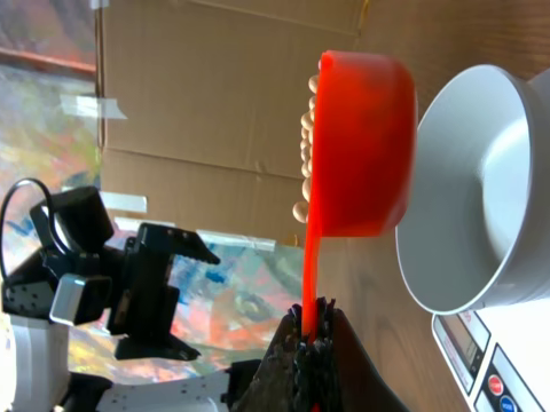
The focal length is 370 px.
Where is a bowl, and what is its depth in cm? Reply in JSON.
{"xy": [501, 229], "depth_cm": 20.3}
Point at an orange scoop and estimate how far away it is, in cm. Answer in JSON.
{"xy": [376, 148], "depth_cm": 9.6}
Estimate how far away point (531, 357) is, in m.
0.192
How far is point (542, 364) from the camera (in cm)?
18.4
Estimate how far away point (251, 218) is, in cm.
107.8
